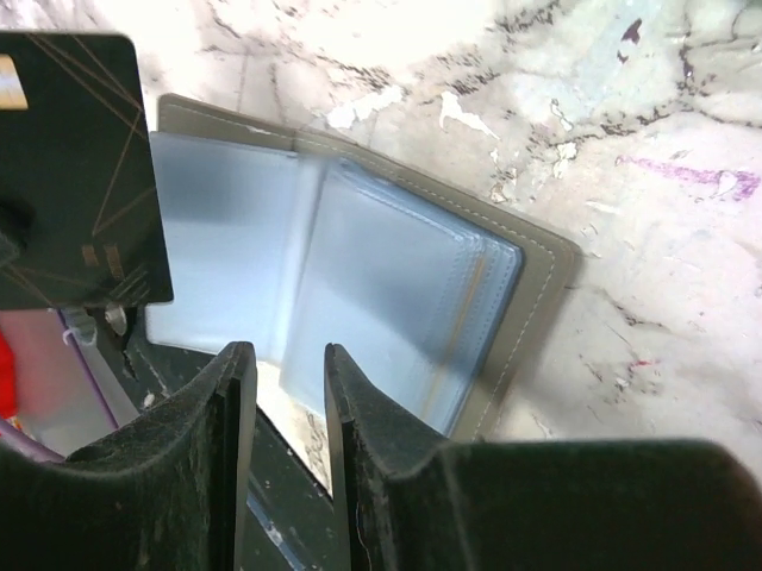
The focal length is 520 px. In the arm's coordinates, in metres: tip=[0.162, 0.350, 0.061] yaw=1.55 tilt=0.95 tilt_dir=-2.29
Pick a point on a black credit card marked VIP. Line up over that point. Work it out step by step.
Black credit card marked VIP: at (26, 167)
Going straight down, the gripper lands at: (371, 320)
Gap right in the image ≈ -0.028 m
Gap up in the image ≈ 0.055 m
Image right, in the arm's axes = (cos(yaw), sin(yaw)) = (cos(1.55), sin(1.55)) = (0.021, 1.000)
Image up, in the arm's axes = (-sin(yaw), cos(yaw)) = (-1.000, 0.021)
Move = gap right × image right + gap up × image up = -0.028 × (0.021, 1.000) + 0.055 × (-1.000, 0.021) = (-0.056, -0.027) m
Target = tip + move = (0.162, 0.350) + (-0.056, -0.027) = (0.106, 0.323) m
Length of the move = √((-0.056)² + (-0.027)²) = 0.062 m
Lined up before the move (within 0.02 m)? 0.062 ≥ 0.02, so no
